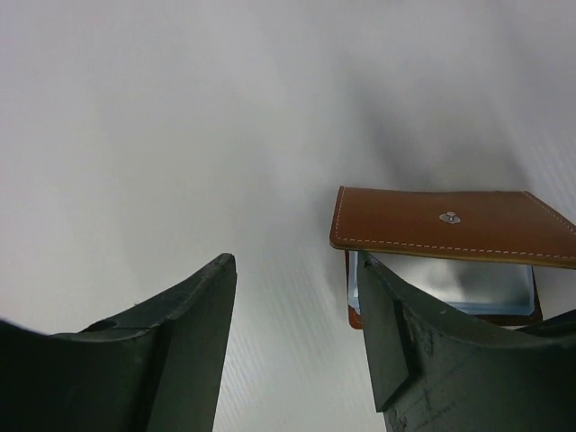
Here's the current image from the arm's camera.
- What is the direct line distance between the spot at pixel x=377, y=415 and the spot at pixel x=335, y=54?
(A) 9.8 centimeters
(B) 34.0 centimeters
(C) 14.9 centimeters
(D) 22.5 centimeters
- D
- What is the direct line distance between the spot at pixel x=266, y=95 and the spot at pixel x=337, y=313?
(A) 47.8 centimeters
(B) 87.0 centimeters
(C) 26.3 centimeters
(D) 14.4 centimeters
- D
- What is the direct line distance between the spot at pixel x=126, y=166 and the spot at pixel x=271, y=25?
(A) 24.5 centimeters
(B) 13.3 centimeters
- B
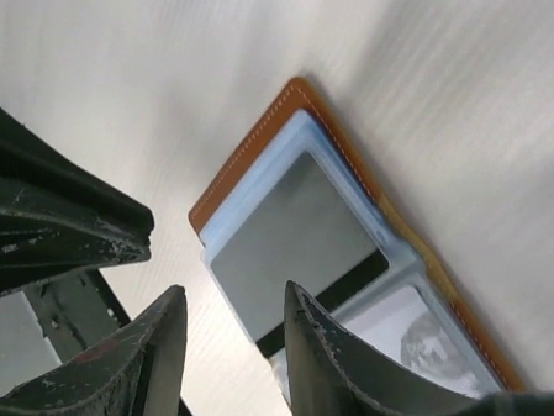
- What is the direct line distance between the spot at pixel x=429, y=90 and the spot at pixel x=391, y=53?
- 1.9 centimeters
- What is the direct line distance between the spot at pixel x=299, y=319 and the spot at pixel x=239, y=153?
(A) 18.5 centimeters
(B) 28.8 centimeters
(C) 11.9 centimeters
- C
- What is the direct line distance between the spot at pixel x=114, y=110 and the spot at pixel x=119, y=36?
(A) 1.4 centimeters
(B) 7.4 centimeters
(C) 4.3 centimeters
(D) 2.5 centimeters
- C
